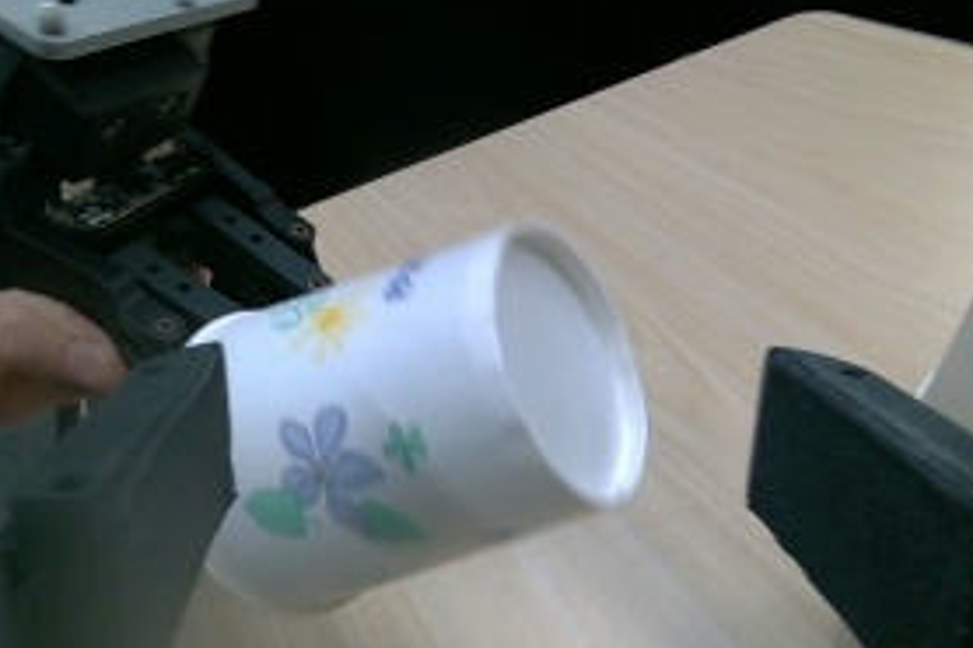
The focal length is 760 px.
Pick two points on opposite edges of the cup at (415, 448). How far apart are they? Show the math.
Actual span ~ 5.7 cm
Edge pixels: (360, 277), (450, 557)
Span in pixels = sqrt((450 - 360)**2 + (557 - 277)**2) = 294 px
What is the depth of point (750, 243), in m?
0.390
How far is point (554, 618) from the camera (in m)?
0.257
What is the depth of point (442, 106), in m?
0.888
